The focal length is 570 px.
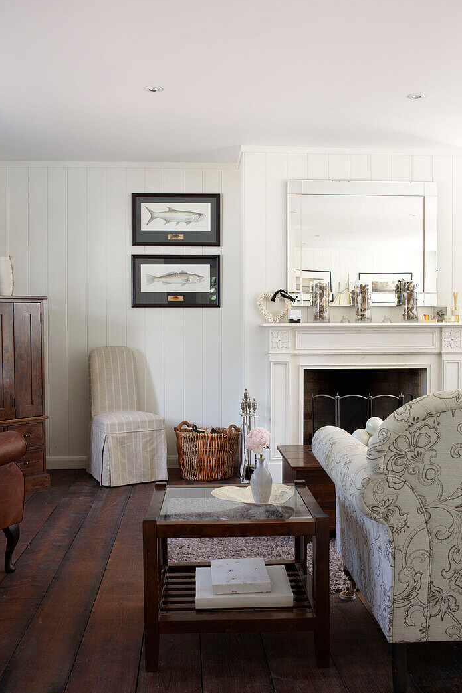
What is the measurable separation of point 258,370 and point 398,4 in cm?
259

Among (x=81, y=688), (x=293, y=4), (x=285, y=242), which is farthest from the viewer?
(x=285, y=242)

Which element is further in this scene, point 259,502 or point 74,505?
point 74,505

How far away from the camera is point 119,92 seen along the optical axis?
3.32 metres

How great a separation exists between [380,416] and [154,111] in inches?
109

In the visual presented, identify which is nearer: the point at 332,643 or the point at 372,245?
the point at 332,643

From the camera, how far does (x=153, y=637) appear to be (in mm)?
1865

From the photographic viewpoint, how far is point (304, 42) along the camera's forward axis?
2746 mm

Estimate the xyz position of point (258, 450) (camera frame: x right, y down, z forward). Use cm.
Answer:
(10, 38, 209)

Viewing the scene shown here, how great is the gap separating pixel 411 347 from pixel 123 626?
2.94 m

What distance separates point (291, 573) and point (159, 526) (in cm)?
70

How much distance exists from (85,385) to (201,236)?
1.58m

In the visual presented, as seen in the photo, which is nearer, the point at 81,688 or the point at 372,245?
the point at 81,688

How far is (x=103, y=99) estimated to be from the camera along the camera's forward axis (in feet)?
11.2

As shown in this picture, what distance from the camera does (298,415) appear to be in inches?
166

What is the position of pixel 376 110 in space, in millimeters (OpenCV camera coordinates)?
(918, -1489, 3631)

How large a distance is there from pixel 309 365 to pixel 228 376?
33.3 inches

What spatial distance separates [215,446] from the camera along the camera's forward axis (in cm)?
438

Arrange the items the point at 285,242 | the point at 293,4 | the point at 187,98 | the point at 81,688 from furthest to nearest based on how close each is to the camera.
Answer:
the point at 285,242 > the point at 187,98 > the point at 293,4 > the point at 81,688

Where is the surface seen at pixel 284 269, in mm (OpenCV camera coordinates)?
(409, -586, 4359)

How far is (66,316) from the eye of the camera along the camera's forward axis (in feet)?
15.6

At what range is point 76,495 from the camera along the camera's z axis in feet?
13.0

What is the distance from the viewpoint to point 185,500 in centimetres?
215
